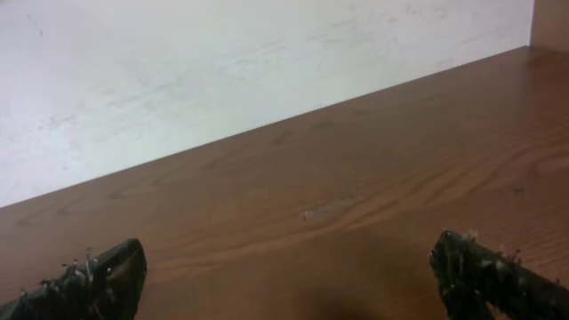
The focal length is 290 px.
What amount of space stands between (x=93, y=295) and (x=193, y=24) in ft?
1.711

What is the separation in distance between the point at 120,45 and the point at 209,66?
15.7cm

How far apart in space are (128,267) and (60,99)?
61.2cm

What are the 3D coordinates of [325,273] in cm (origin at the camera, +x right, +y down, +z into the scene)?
(4.2, 11.1, 27.8)

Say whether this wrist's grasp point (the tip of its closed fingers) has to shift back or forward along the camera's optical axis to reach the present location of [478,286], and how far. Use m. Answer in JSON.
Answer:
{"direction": "back", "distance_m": 0.022}

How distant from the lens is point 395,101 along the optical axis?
53.7 cm

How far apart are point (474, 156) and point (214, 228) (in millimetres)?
342

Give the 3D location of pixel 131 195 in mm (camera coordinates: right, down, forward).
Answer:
(-274, 66, 522)

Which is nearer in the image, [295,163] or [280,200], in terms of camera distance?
[280,200]

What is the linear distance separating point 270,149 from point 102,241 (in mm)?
298

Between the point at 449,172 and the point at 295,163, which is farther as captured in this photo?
the point at 295,163

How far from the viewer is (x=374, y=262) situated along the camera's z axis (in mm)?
272

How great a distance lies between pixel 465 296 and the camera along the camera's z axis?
0.261ft

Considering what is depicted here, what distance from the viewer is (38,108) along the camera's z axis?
551 millimetres

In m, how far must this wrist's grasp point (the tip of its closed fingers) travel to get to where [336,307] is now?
0.185

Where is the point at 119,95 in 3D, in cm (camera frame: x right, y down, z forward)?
(-31.2, -12.2, 55.1)

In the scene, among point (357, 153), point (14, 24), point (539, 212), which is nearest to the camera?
point (539, 212)

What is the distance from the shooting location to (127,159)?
2.028 feet

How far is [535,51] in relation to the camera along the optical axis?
21.72 inches

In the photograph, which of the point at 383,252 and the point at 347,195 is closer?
the point at 383,252

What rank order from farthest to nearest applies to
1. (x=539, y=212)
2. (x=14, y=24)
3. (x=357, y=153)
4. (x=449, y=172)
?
(x=14, y=24), (x=357, y=153), (x=449, y=172), (x=539, y=212)

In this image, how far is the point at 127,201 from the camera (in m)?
0.507

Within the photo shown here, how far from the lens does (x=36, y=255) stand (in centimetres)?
44.2

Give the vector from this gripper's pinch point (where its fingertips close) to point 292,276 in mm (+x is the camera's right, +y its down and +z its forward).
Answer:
(10, 82, 192)

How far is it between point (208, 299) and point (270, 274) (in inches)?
2.65

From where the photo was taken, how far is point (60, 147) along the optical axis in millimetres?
593

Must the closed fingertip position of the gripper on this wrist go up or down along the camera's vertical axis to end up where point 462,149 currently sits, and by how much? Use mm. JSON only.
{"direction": "up", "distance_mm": 47}
